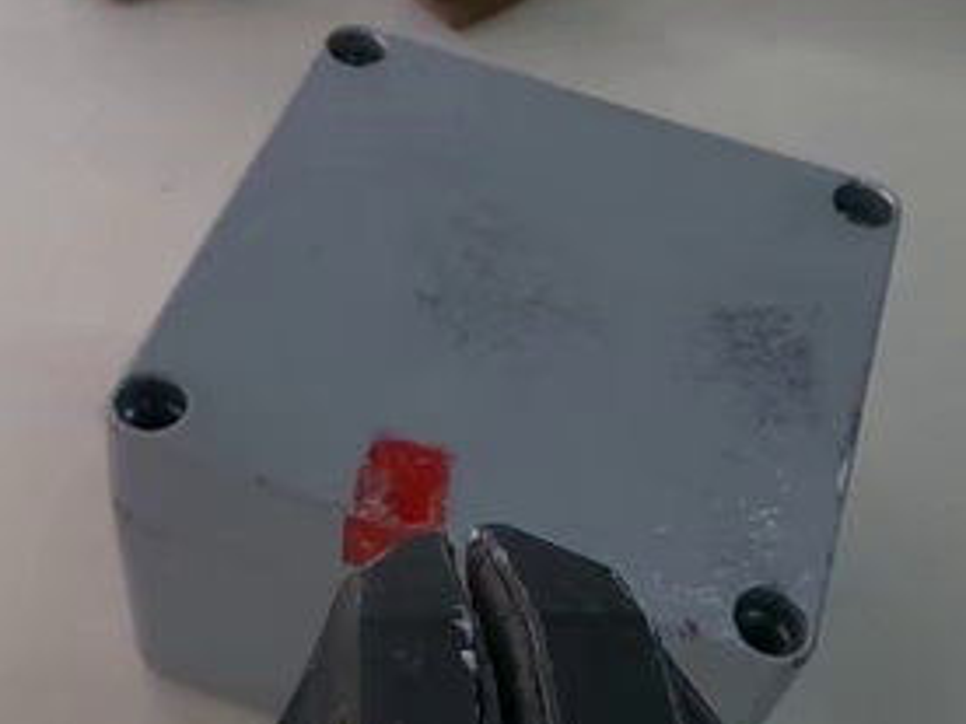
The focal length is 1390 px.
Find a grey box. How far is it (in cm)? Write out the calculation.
Pixel: (481, 295)
Endpoints: (159, 324), (839, 519)
Size in the image = √((839 − 159)² + (519 − 324)²) = 707 px
True size ≈ 7.7 cm
Depth = focal length × true size ÷ size in the image = 1390 × 7.7 ÷ 707 = 15.1 cm
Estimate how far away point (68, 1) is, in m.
0.272
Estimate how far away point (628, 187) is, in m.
0.174
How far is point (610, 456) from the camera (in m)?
0.149
